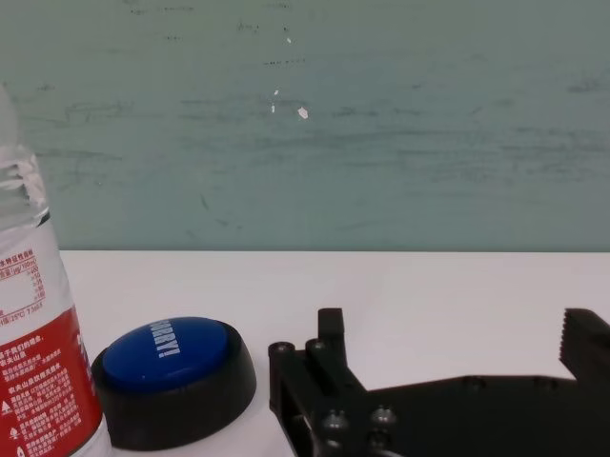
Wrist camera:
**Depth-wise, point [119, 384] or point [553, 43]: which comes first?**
point [119, 384]

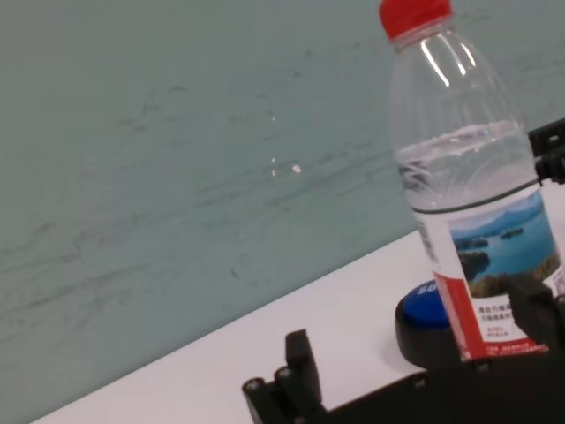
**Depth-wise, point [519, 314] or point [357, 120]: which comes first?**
point [519, 314]

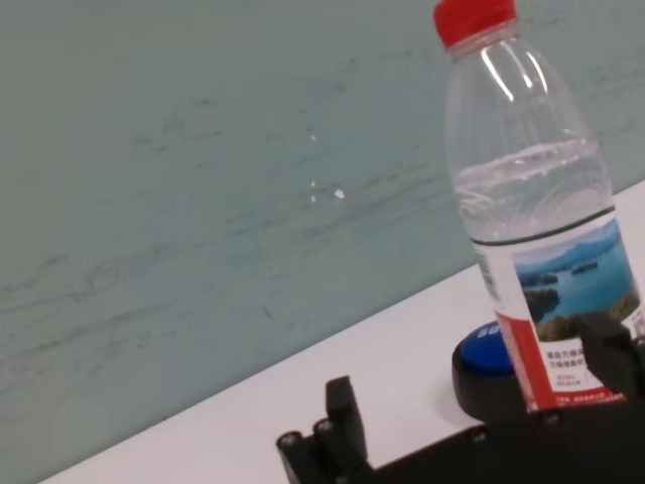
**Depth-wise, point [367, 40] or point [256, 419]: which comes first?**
point [256, 419]

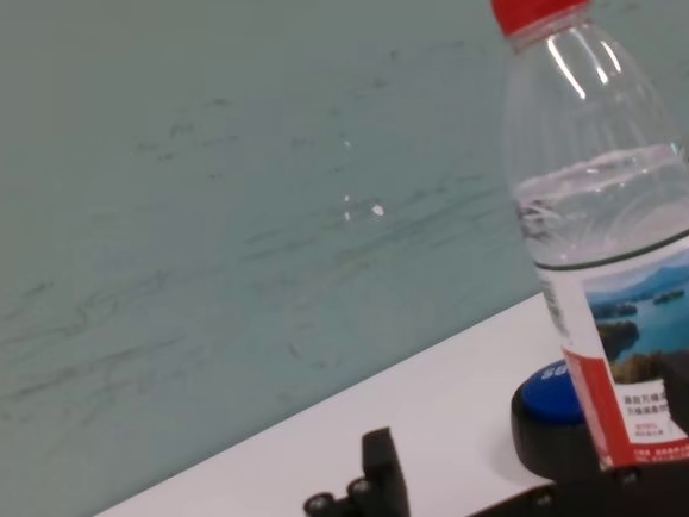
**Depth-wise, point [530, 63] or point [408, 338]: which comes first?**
point [530, 63]

